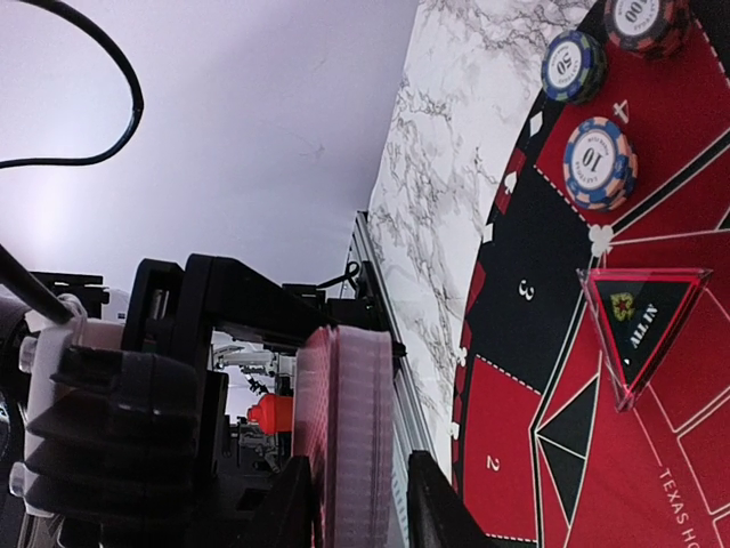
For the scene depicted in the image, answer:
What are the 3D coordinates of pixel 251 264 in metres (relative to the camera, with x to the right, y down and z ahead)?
(-0.197, -0.013, 0.729)

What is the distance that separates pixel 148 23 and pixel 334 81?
11.21 inches

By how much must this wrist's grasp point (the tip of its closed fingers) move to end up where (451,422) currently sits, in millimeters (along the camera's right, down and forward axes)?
(75, 69, 198)

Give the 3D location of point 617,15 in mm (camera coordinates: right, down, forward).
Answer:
(114, -111, 119)

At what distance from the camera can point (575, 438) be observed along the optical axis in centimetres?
16.3

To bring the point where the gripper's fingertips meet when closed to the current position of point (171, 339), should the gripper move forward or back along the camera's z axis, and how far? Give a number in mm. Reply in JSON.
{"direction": "forward", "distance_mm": 22}

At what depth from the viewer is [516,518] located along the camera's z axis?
0.193 metres

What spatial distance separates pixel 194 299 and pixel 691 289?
0.580 feet

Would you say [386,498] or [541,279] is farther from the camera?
[541,279]

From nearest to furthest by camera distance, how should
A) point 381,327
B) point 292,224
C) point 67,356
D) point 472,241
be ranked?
point 67,356 → point 472,241 → point 381,327 → point 292,224

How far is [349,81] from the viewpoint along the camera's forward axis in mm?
520

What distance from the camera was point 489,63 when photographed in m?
0.262

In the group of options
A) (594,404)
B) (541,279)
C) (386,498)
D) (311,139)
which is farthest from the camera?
(311,139)

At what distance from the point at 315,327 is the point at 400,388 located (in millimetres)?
303

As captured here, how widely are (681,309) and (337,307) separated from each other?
411mm

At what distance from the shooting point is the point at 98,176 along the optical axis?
555 millimetres

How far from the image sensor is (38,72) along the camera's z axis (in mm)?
416

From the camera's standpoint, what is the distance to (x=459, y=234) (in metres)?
0.310

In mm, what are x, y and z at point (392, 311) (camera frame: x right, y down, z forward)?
(44, 47, 460)

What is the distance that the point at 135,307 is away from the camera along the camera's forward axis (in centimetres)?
11.8

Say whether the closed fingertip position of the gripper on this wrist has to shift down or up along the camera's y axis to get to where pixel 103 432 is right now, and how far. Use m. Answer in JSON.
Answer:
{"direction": "up", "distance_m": 0.031}

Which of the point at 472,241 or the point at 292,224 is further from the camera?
the point at 292,224

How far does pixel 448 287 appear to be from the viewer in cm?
32.3

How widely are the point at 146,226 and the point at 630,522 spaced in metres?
0.741

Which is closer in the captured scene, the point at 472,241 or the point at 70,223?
the point at 472,241

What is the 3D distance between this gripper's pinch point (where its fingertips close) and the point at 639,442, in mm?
123

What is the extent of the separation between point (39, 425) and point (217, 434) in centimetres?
12.9
